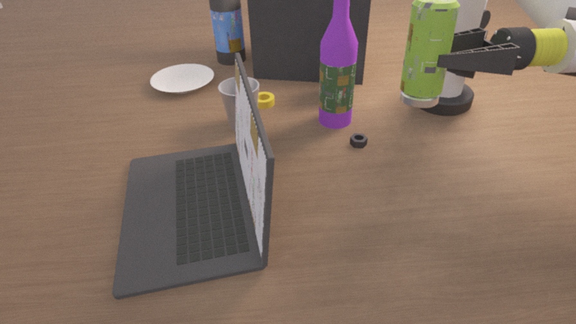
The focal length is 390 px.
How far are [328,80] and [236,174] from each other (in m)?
0.277

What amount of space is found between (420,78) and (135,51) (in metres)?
1.003

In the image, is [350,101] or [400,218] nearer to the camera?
[400,218]

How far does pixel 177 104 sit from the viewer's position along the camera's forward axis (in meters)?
1.001

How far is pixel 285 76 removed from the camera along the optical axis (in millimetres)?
1081

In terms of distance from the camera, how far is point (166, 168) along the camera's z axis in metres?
0.778

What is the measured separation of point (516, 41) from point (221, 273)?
54.9 cm

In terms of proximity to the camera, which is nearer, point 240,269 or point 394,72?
point 240,269

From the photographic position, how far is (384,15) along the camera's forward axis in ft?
4.907

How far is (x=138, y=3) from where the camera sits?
5.555 feet

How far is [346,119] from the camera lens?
2.913 feet

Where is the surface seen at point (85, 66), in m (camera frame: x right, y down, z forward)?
(-0.612, -0.289, 1.196)

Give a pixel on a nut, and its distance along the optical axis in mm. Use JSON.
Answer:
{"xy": [358, 141], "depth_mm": 826}

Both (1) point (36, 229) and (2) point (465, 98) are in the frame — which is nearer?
(1) point (36, 229)

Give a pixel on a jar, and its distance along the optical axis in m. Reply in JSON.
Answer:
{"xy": [426, 51], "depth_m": 0.565}

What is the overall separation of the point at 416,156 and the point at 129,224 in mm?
561

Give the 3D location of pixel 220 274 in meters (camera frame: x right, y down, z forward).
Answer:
(-0.100, 0.165, 0.581)

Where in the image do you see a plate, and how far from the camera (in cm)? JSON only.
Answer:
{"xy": [182, 78], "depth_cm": 110.6}

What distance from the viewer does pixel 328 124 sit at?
892 millimetres

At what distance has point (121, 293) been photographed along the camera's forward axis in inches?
21.98
